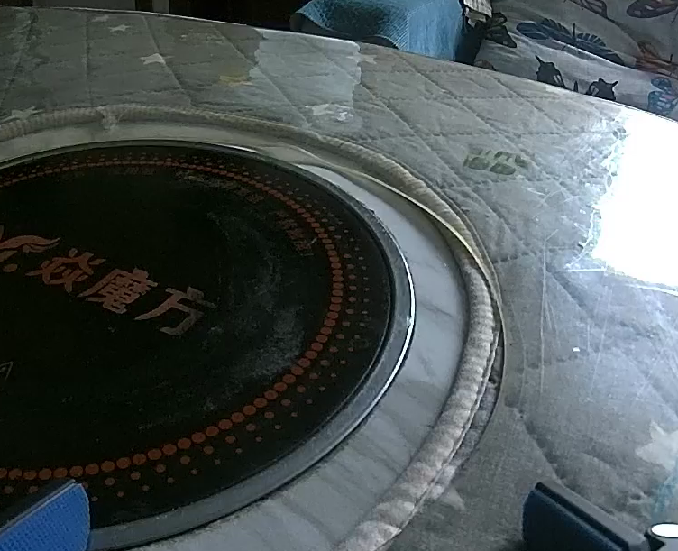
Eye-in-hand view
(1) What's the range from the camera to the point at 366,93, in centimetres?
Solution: 40.6 cm.
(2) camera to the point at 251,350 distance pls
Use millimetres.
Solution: The point at 251,350 sits about 210 mm away.
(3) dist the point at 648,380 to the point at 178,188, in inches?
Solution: That's roughly 8.3 in.
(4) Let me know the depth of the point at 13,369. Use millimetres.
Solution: About 194 mm from the camera.
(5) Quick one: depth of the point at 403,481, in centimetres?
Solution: Depth: 16.8 cm.
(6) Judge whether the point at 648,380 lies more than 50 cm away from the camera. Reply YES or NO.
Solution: NO
